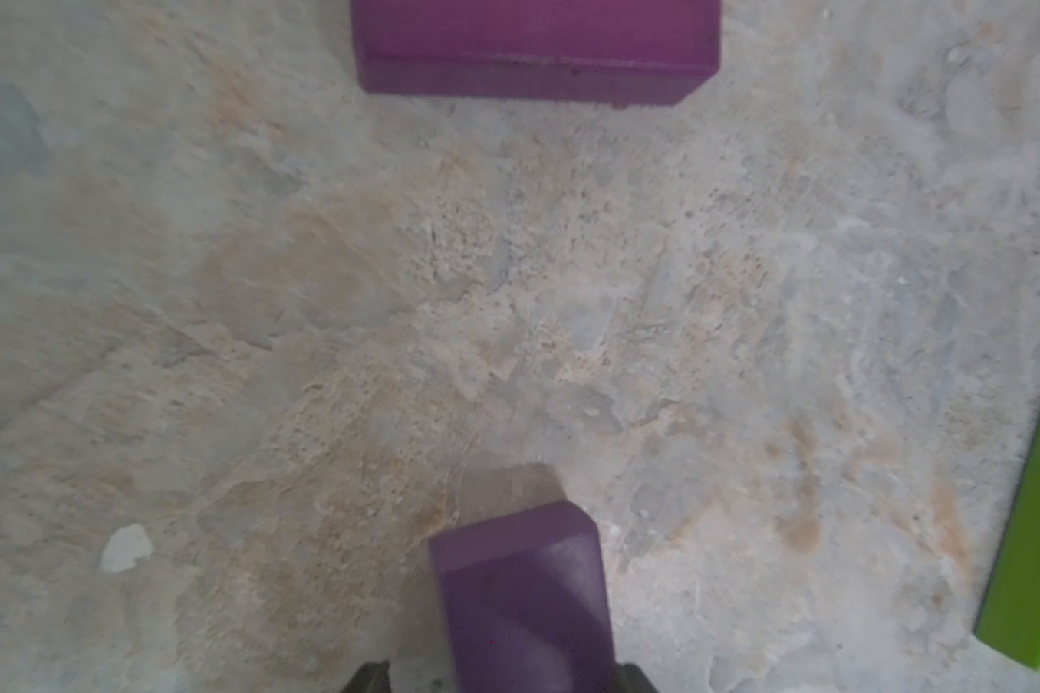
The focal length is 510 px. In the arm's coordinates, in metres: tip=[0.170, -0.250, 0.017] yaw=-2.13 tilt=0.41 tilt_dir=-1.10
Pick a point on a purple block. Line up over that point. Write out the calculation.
Purple block: at (518, 566)
Where the gripper would land: (501, 682)
Offset right in the image ≈ 0.001 m
Offset up in the image ≈ 0.024 m
Image right, in the arm's axes = (cos(yaw), sin(yaw)) = (cos(-2.13), sin(-2.13)) = (-0.531, -0.848)
Image up, in the arm's axes = (-sin(yaw), cos(yaw)) = (0.848, -0.531)
Move = offset right × image right + offset up × image up = 0.001 × (-0.531, -0.848) + 0.024 × (0.848, -0.531) = (0.020, -0.014) m
Target = tip + move = (0.170, -0.250) + (0.020, -0.014) = (0.190, -0.264) m
Length of the move = √(0.020² + (-0.014)²) = 0.024 m
Lined up to begin with (within 0.02 m)? 0.024 ≥ 0.02, so no
